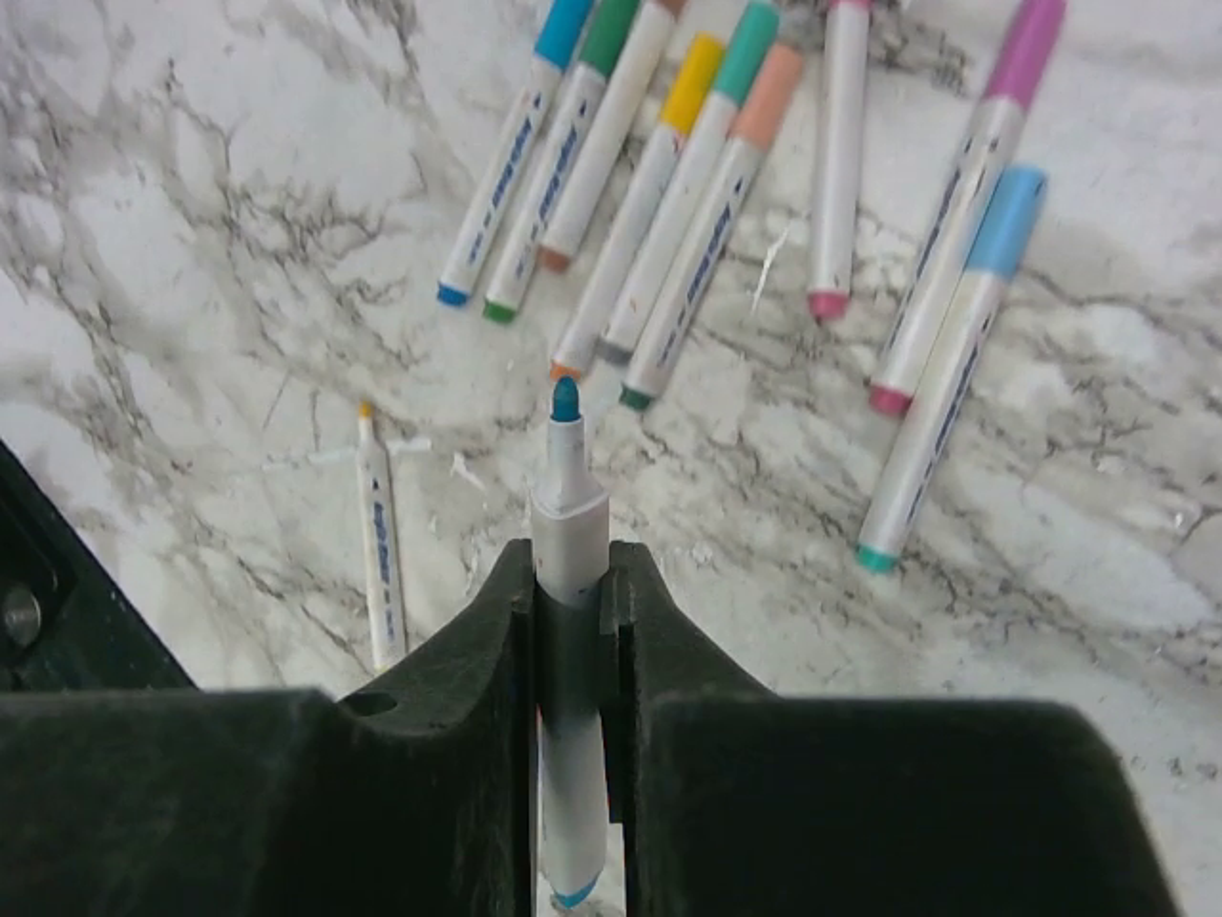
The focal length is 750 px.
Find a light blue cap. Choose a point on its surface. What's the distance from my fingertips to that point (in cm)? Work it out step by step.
Where the fingertips would meet: at (580, 554), depth ≈ 14.9 cm
Light blue cap: at (1012, 214), depth ≈ 20.8 cm
Ahead = object depth - fingertip depth = 20.8 - 14.9 = 5.9 cm
Right of the fingertips ≈ 11.8 cm
Down from the fingertips ≈ -8.7 cm
Straight-line distance = √(ahead² + right² + down²) = √(5.9² + 11.8² + (-8.7)²) = 15.8 cm
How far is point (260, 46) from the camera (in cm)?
32.1
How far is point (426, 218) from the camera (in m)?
0.292
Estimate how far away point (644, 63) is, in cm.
25.0
